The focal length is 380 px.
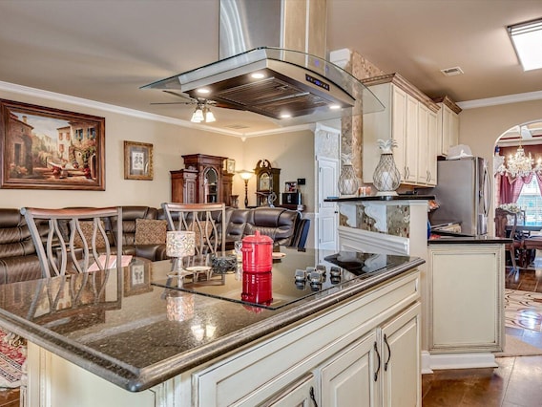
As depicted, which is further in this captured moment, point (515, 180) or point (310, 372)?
point (515, 180)

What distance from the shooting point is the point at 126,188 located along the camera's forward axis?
6.25 metres

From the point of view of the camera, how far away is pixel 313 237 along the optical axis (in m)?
7.09

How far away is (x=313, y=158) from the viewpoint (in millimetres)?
7355

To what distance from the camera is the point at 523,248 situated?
6.43 meters

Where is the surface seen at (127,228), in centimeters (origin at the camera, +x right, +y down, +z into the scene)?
(-213, 37, 566)

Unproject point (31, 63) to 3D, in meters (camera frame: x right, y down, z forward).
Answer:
(-2.59, -1.52, 4.15)

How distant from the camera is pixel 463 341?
265 cm

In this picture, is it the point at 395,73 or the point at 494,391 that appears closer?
the point at 494,391

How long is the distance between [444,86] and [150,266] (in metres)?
4.53

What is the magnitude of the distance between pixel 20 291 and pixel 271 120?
610 cm

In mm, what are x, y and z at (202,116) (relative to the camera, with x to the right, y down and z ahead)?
(-866, -1109, 4844)

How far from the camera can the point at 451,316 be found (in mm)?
2644

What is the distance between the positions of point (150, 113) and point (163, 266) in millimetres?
5314

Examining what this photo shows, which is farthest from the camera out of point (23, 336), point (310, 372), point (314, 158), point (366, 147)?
point (314, 158)

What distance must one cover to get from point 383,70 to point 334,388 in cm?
388

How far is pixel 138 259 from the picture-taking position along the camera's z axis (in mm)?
4684

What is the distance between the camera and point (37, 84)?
489 cm

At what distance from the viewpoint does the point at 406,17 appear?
3.06m

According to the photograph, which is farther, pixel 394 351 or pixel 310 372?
pixel 394 351

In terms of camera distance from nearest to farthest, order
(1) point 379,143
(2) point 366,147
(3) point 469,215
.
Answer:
(1) point 379,143
(2) point 366,147
(3) point 469,215

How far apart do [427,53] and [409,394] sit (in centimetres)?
331

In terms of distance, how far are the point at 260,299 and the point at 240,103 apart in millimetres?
1294
